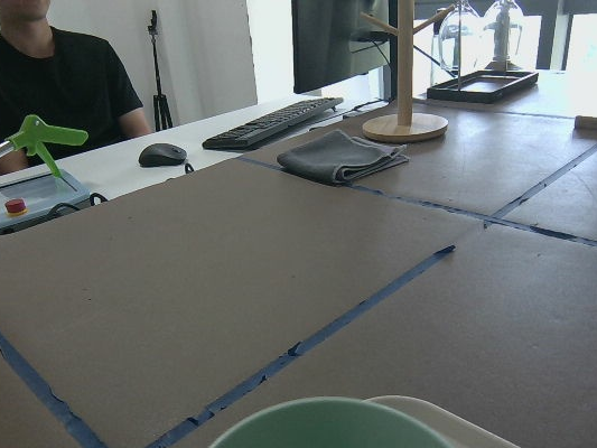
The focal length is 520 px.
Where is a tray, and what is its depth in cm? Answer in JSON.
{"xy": [483, 86], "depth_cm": 99.3}
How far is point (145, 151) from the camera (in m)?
1.125
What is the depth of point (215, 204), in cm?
60.7
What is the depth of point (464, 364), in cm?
31.9
